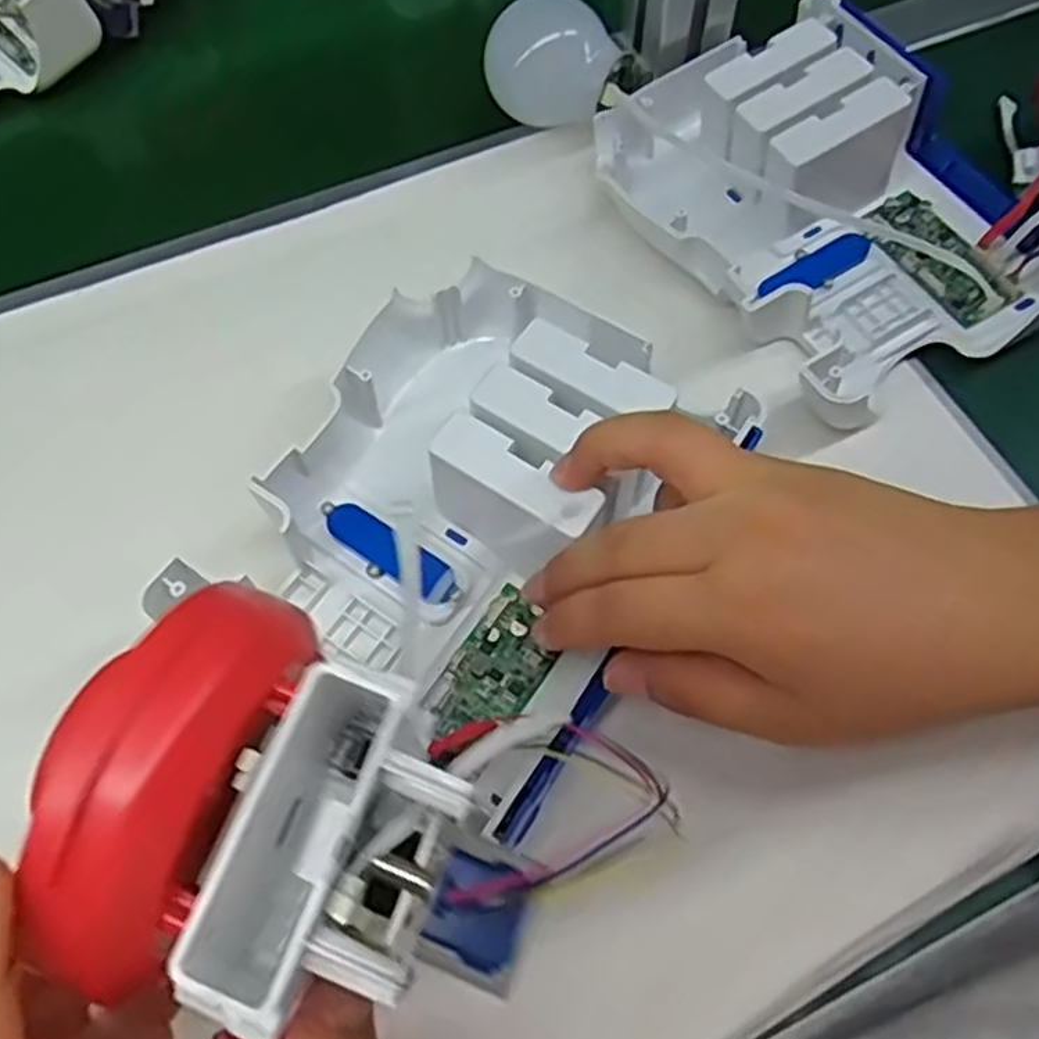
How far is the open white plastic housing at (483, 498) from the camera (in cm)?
30.9
